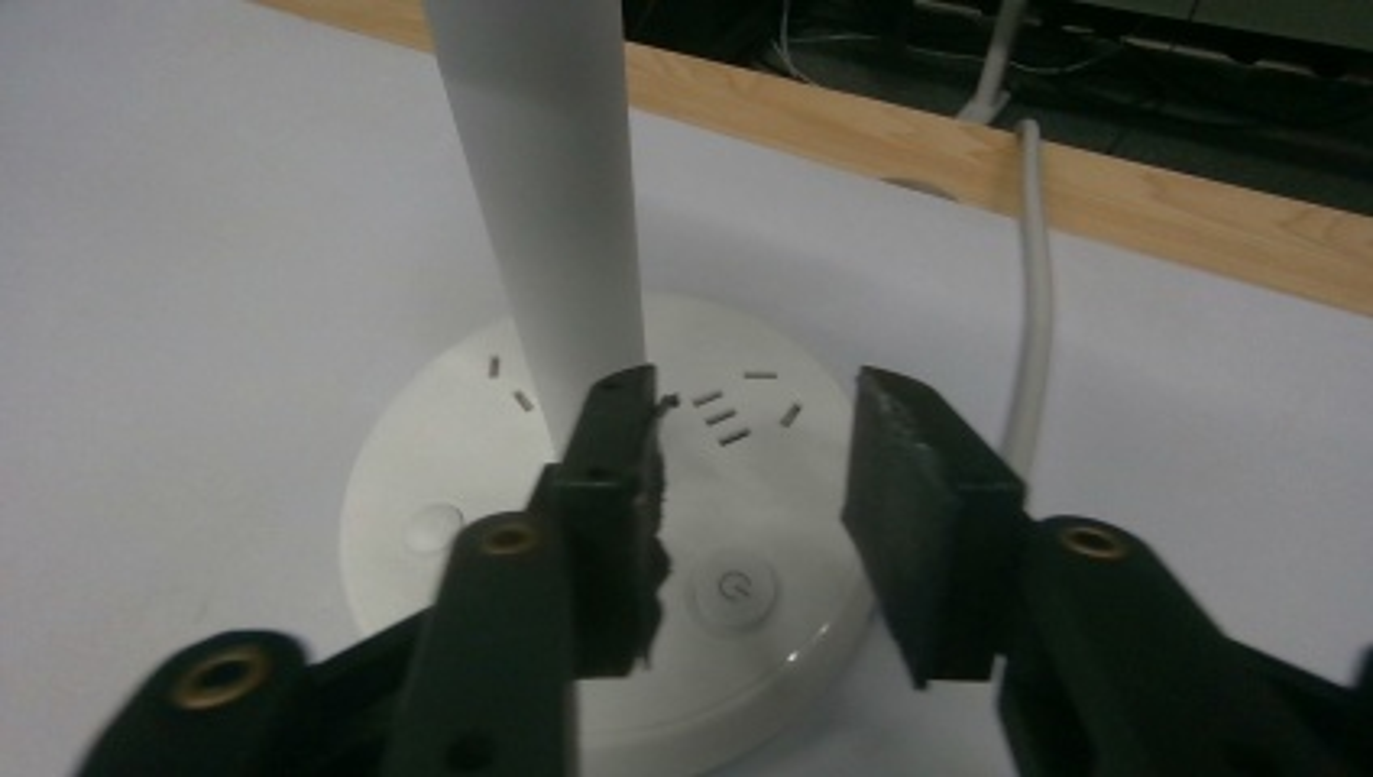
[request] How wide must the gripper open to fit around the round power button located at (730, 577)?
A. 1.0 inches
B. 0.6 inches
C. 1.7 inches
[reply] B
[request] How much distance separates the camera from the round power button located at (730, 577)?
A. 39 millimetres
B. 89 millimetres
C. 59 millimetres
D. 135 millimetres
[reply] D
